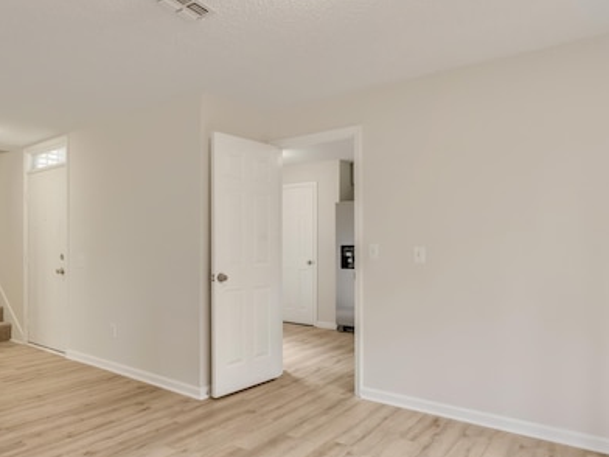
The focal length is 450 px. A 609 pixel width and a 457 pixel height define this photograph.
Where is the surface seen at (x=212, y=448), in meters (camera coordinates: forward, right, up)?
(2.56, -0.55, -1.28)

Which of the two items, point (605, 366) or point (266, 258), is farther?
point (266, 258)

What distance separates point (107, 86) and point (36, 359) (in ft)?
9.76

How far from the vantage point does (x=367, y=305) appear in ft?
11.6

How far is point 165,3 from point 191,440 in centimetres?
243

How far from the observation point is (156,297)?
146 inches

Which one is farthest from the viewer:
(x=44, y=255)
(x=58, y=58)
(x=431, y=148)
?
(x=44, y=255)

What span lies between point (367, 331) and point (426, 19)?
214 centimetres

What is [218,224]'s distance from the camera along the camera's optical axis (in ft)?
11.2

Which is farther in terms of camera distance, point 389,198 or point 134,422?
point 389,198

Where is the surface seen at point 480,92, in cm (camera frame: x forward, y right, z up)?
(317, 113, 88)

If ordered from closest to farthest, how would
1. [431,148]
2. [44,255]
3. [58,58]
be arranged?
1. [58,58]
2. [431,148]
3. [44,255]

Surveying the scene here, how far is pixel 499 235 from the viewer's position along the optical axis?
3090 millimetres

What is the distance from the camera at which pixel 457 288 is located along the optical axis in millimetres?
3207

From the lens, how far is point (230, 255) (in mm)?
3527

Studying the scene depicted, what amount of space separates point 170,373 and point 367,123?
2.54 meters

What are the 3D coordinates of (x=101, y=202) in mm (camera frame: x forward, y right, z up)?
(4179, -1973, 247)

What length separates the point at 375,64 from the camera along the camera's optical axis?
310cm

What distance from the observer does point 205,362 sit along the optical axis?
135 inches

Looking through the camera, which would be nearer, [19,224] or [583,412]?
[583,412]

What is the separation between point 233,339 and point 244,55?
2.09 meters

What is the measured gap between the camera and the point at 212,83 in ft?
10.9

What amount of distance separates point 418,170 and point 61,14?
2.44m
